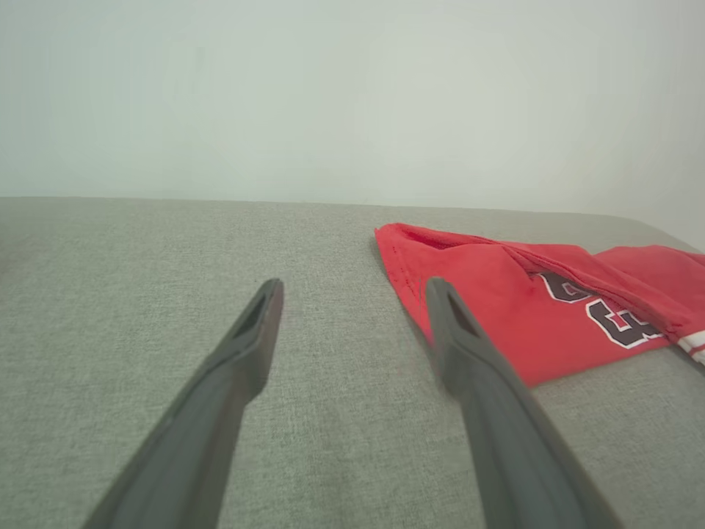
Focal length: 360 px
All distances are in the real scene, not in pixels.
Prompt: What's the straight distance from the spot at column 416, row 488 over to the spot at column 342, row 403? Reply in plain English.
Response: The estimated distance from the spot at column 342, row 403 to the spot at column 416, row 488 is 0.054 m.

Prompt: Depth of the spot at column 416, row 488 from the viewer? Reply in plain English.
Response: The spot at column 416, row 488 sits 0.158 m from the camera.

Prompt: Find the distance between the spot at column 405, row 395 and the spot at column 324, row 59. Reply in plain English.
Response: The distance separating the spot at column 405, row 395 and the spot at column 324, row 59 is roughly 0.477 m.

Prompt: Between the spot at column 342, row 403 and the spot at column 49, row 301, how much farther out is the latter? Reply in plain English.
Response: The camera's distance to the spot at column 49, row 301 is greater than its distance to the spot at column 342, row 403 by 0.029 m.

Prompt: The spot at column 324, row 59 is how far from the camera? Reply in plain English.
Response: Looking through the camera, the spot at column 324, row 59 is about 0.502 m away.

Prompt: Depth to the spot at column 336, row 465, please. Reply in plain English.
Response: The z-distance from the camera to the spot at column 336, row 465 is 0.160 m.

Prompt: Report the depth value at the spot at column 50, row 296. Reply in plain English.
Response: The spot at column 50, row 296 lies at roughly 0.218 m from the camera.

